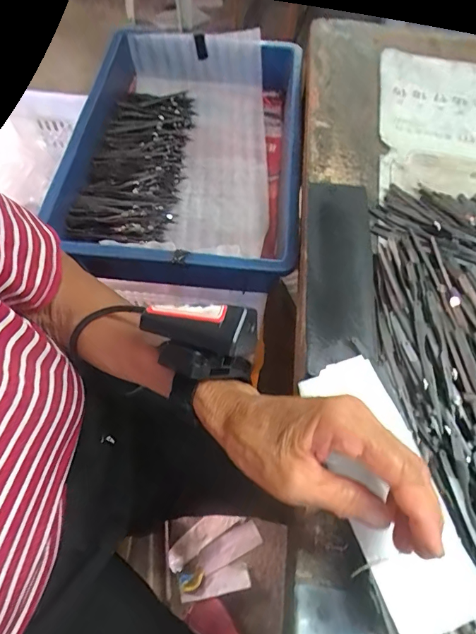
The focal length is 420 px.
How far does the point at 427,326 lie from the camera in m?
0.345

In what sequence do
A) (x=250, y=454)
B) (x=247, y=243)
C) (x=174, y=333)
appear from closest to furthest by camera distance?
(x=250, y=454)
(x=174, y=333)
(x=247, y=243)

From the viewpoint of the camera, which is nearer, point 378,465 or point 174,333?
point 378,465

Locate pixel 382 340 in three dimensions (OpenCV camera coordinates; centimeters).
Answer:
(12.0, 2.0, 35.1)

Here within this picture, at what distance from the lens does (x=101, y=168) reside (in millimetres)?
547

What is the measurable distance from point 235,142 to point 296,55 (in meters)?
0.141

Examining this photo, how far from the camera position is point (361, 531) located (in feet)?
0.811

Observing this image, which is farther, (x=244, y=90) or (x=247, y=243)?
(x=244, y=90)

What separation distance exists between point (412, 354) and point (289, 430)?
0.172 meters

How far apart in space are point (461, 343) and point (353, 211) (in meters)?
0.158

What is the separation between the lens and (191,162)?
0.595 meters

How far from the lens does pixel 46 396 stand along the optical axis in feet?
0.948

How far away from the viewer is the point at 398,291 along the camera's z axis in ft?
1.213

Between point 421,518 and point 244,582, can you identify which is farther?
point 244,582

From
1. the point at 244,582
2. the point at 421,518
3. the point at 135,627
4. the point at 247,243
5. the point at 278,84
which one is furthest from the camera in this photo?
the point at 244,582

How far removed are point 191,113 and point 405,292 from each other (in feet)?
1.428

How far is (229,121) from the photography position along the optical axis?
2.109 feet

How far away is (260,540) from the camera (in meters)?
0.858

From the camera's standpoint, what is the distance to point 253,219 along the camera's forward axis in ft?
1.804

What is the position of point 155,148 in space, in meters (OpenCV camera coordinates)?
(-0.109, -0.223, 0.558)

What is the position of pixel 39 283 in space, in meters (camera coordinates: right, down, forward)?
(-0.140, -0.024, 0.298)

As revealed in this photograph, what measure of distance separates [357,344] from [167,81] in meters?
0.545

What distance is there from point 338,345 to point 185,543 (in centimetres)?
67.7
